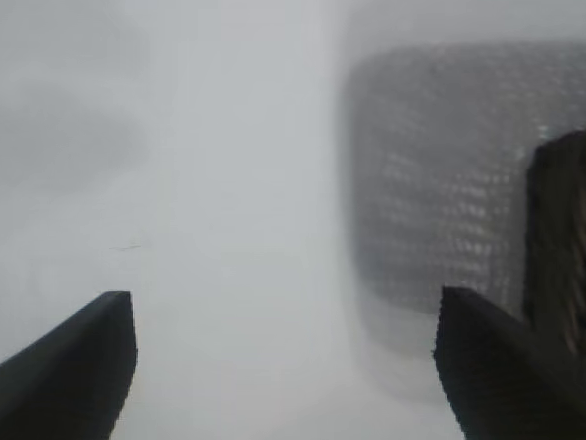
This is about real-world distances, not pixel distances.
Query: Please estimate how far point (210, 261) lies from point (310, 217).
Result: Around 6.5 centimetres.
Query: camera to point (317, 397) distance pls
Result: Around 32.4 centimetres.
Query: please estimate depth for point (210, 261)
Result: Around 30.9 centimetres.
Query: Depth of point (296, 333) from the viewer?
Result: Around 31.7 centimetres.
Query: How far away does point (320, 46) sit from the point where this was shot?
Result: Around 28.8 centimetres.
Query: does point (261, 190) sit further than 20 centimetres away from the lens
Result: Yes.
